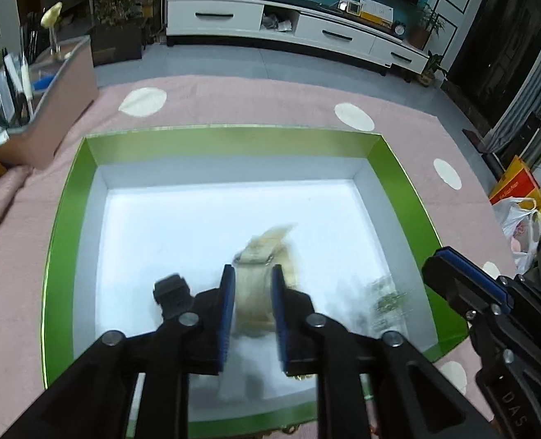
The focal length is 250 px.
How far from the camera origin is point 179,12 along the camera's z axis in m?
1.083

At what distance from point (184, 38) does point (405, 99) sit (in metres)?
1.655

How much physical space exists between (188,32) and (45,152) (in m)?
1.535

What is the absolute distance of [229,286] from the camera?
10.4 centimetres

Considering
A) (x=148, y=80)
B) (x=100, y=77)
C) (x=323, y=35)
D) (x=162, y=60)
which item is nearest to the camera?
(x=148, y=80)

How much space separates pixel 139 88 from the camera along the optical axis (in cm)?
30.7

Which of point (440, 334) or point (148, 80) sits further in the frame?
point (148, 80)

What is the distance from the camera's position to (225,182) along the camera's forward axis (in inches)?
9.62

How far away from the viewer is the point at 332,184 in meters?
0.277

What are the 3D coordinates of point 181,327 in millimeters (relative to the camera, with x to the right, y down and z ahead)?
(-28, 36, 73)

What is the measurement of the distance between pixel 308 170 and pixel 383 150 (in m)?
0.081

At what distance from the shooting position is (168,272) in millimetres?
191

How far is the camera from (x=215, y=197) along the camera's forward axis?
0.775ft

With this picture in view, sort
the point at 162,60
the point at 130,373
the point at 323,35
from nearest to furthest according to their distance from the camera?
1. the point at 130,373
2. the point at 162,60
3. the point at 323,35

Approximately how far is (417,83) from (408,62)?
0.433 metres

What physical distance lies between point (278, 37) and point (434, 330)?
1776 mm

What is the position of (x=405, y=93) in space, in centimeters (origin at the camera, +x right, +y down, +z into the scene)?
(110.9, -99.2, 164.4)

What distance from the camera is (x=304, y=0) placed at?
1.322 m

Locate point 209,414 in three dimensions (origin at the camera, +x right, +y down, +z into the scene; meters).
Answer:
(-0.040, 0.143, 0.139)

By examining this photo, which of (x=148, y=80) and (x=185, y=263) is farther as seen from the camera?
(x=148, y=80)

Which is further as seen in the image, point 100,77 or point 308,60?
point 308,60

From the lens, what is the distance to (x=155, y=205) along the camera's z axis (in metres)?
0.218

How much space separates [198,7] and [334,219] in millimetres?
1599
